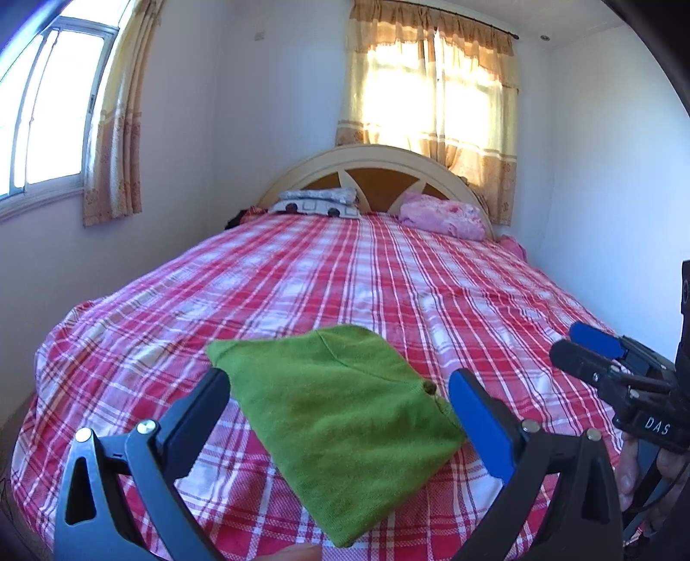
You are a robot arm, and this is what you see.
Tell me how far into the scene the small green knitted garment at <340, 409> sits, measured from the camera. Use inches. 9.9 inches.
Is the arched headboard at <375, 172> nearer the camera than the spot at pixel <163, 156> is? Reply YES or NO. NO.
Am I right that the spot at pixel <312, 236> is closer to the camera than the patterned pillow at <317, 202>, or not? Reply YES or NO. YES.
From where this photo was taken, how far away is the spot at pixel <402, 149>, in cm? 166.5 centimeters.
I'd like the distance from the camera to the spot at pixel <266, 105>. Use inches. 65.5 inches.
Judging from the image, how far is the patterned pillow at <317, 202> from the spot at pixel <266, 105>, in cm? 102.2 centimeters.
